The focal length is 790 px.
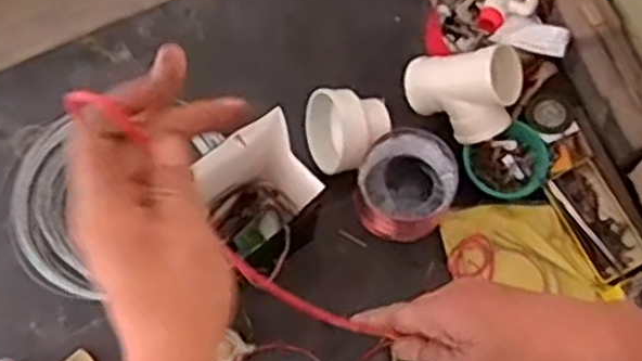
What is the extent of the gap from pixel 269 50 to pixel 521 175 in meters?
0.62

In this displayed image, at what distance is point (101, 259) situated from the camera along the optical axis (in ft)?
1.22

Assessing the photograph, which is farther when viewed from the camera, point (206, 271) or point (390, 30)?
point (390, 30)

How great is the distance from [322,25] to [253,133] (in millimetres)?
570

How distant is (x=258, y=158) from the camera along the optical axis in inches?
52.87

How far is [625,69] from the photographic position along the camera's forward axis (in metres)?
1.54

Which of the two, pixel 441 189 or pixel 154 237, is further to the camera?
pixel 441 189

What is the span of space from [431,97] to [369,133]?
0.17 metres

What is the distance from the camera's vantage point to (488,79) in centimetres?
151.6

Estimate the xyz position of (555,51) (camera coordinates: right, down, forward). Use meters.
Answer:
(0.473, -0.257, 1.607)

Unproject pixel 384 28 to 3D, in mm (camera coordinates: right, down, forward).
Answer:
(146, -344, 1839)

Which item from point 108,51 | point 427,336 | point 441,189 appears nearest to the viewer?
point 427,336

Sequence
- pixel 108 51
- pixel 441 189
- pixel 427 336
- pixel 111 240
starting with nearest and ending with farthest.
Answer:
1. pixel 111 240
2. pixel 427 336
3. pixel 441 189
4. pixel 108 51

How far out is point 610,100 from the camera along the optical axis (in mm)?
1580

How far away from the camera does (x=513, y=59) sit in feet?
5.06

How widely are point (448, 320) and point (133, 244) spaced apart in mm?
222

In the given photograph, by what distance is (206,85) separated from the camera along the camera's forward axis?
1792 mm

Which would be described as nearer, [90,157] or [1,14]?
[90,157]

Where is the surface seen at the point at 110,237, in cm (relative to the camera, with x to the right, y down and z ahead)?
(-9.8, 2.7, 37.3)

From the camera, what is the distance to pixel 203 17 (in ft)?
5.75

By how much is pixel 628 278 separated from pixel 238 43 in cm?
95.7

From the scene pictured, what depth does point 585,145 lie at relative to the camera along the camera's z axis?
1599 millimetres

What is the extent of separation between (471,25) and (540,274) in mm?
552
